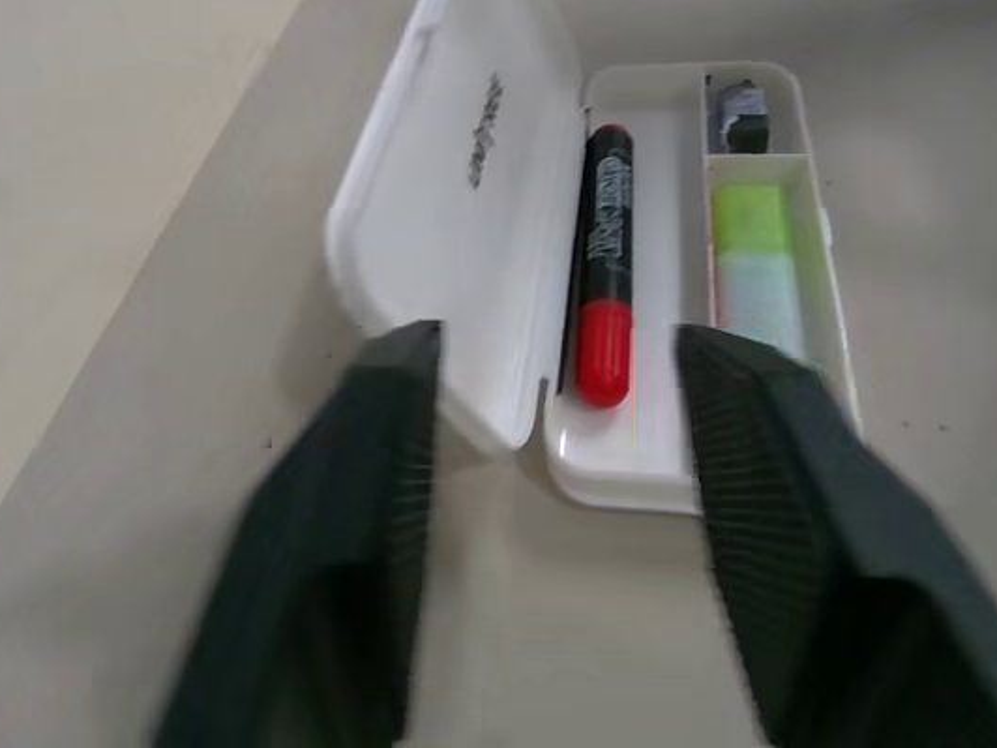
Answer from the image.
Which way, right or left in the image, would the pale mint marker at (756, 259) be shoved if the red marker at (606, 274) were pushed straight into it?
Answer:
right
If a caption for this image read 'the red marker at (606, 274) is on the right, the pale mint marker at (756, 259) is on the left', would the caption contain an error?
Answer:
yes
